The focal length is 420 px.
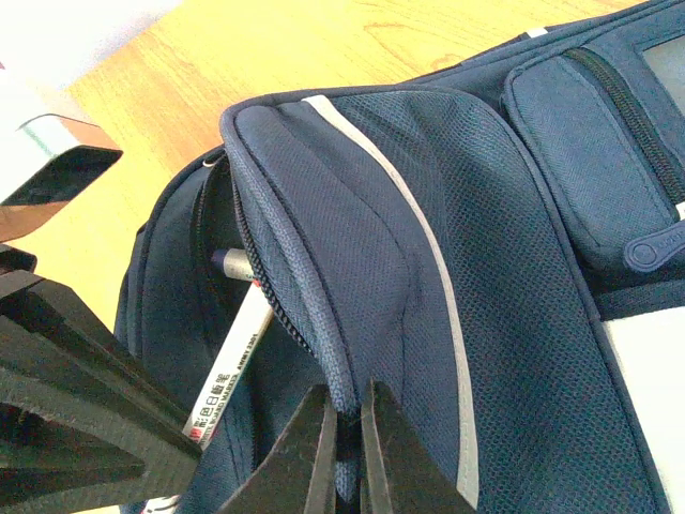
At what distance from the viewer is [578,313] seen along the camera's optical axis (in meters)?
0.16

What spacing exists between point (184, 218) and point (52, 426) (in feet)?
0.35

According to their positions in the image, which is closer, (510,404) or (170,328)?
(510,404)

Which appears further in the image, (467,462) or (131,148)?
(131,148)

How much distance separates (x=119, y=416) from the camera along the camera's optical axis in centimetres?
12.7

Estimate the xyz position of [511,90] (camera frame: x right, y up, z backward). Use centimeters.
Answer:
(8.2, 8.1, -20.3)

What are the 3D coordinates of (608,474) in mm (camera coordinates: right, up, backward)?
(90, -75, -141)

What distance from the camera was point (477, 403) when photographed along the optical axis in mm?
156

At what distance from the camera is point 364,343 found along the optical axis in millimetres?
95

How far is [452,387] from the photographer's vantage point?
146 mm

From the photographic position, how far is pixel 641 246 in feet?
0.53

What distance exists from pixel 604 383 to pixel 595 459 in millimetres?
26

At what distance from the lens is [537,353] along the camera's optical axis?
0.519ft

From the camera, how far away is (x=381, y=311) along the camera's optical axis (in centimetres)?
10.7

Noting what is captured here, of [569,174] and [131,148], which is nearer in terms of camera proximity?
[569,174]

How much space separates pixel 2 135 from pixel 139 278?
0.375ft

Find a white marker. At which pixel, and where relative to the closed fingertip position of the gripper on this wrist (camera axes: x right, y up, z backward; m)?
(233, 359), offset (-0.037, 0.000, -0.044)

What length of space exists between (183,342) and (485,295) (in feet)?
0.46
